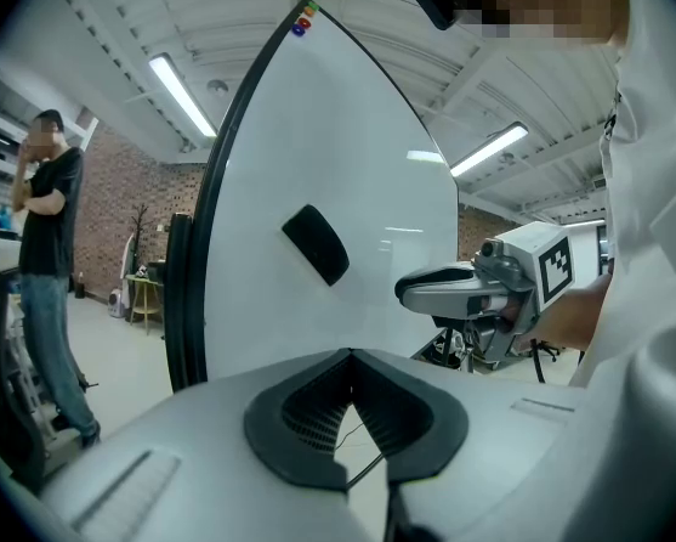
### Say which is nearer to the lens: the point at 458,218 or the point at 228,249.
The point at 228,249

### Which would the camera see as farther away: the point at 225,333 or the point at 353,235?
The point at 353,235

### Work out how far the point at 185,229 is from the camera's viewpoint. In cm, please. Round it. Spell it out.
Sixteen centimetres

### Compared with the point at 318,274, is the point at 412,349 closer to the camera? (Y/N)
N

